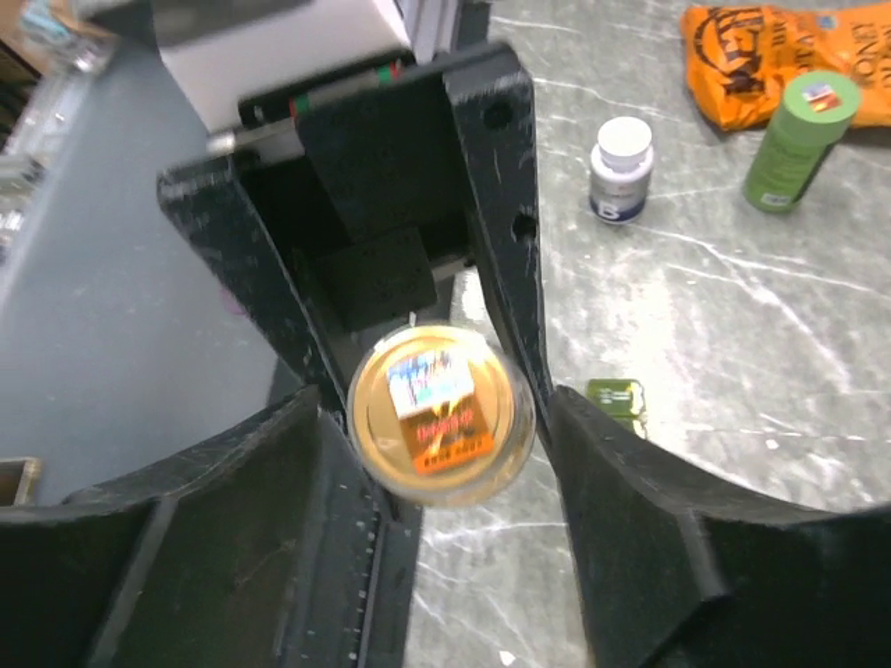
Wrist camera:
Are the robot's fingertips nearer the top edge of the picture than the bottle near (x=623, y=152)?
no
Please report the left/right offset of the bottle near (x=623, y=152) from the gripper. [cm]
13.2 cm to the right
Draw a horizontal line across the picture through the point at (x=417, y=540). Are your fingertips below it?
no
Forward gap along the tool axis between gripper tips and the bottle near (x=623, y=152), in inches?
11.7 in
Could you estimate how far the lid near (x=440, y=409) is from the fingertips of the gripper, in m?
0.027 m
